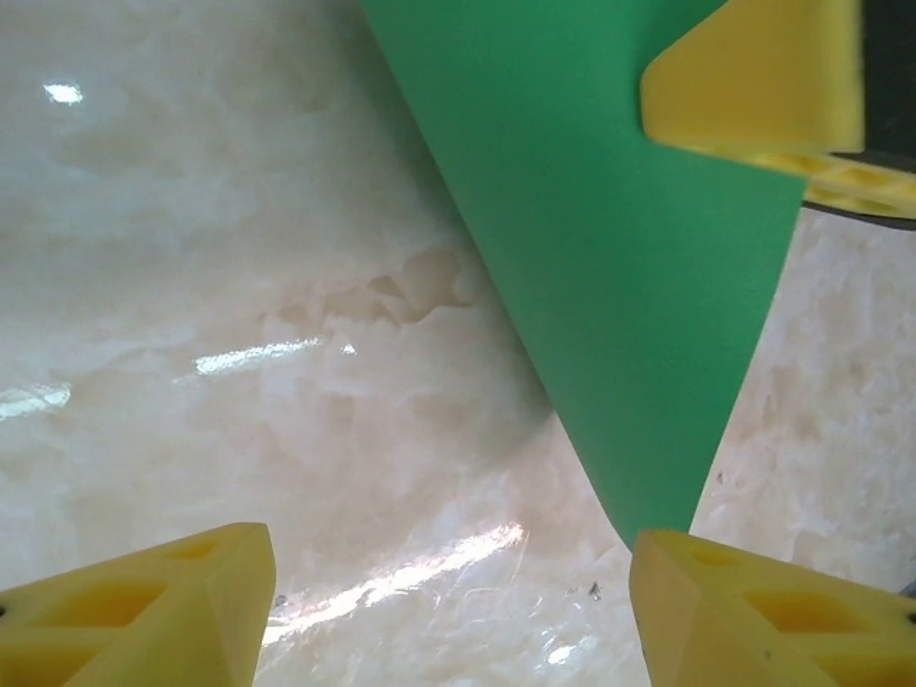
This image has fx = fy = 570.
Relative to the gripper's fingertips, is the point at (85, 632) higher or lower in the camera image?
Lower
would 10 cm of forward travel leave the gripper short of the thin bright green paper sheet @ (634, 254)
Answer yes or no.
No
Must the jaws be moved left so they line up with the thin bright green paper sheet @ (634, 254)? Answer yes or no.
No
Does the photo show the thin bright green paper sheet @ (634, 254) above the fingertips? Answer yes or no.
Yes
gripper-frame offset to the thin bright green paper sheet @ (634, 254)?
4.0 cm to the right, then 3.6 cm up, then 5.3 cm forward
